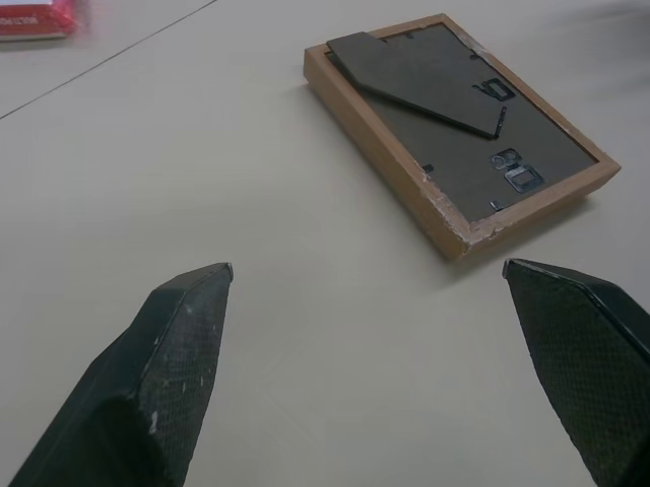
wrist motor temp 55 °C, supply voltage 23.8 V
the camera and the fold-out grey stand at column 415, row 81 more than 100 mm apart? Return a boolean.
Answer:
true
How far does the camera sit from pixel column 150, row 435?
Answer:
Seen from the camera, pixel column 150, row 435 lies at a depth of 58 mm.
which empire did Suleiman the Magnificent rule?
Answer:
The Ottoman Empire
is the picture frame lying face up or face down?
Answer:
Face down
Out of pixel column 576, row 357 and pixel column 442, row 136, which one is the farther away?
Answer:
Out of pixel column 576, row 357 and pixel column 442, row 136, the one further from the camera is pixel column 442, row 136.
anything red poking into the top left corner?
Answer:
Yes, part of a red item is visible there.
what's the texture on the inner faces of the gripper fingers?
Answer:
Fine grid-like texture
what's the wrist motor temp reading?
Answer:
The wrist motor is at 55 °C.
